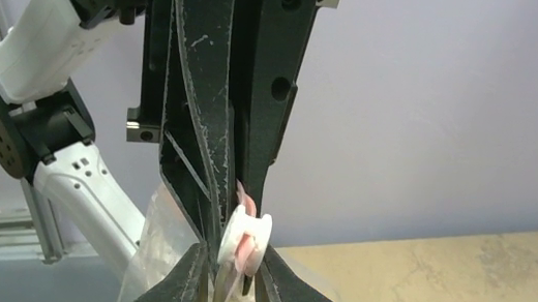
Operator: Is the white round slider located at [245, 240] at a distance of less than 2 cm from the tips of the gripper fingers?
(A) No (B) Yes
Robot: A
